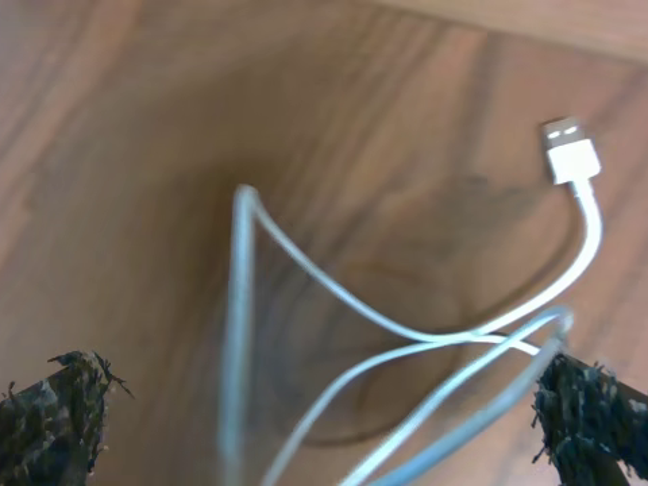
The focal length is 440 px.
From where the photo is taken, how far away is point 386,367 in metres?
0.17

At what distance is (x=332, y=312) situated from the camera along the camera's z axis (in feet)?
0.61

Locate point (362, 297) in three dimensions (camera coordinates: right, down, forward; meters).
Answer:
(0.016, 0.023, 0.185)

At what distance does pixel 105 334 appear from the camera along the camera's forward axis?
0.670ft

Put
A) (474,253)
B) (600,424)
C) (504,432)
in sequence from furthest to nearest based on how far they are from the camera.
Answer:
(474,253) > (504,432) > (600,424)

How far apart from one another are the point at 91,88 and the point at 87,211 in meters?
0.08

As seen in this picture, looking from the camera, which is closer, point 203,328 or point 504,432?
point 504,432

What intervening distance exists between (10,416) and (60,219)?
19.0cm

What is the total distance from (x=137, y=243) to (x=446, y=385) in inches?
6.17

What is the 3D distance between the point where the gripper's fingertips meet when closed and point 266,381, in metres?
0.09

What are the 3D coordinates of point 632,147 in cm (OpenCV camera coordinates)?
(12.5, -3.9, 18.0)

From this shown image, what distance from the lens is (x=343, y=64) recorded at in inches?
8.68

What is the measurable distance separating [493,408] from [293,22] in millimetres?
210

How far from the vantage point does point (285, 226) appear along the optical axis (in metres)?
0.20

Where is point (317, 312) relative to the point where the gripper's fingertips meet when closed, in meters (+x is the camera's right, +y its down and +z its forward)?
(0.000, -0.005, 0.092)

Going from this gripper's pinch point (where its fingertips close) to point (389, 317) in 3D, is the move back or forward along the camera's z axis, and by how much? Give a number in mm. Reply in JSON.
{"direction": "forward", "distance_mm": 85}

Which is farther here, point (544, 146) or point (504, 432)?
point (544, 146)

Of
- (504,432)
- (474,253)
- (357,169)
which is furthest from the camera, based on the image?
(357,169)

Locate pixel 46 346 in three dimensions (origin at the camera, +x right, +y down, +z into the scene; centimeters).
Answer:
(-13.6, 5.0, 20.9)

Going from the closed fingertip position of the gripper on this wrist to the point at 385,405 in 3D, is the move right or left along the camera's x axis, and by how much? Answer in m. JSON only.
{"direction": "right", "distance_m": 0.027}

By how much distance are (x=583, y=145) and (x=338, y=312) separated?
0.12 meters

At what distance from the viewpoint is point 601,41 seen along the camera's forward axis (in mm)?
195

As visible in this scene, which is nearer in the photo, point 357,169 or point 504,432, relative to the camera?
point 504,432

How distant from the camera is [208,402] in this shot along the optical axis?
0.607 feet

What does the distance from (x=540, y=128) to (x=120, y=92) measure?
8.68 inches

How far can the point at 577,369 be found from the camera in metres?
0.09

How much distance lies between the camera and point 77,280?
0.708 feet
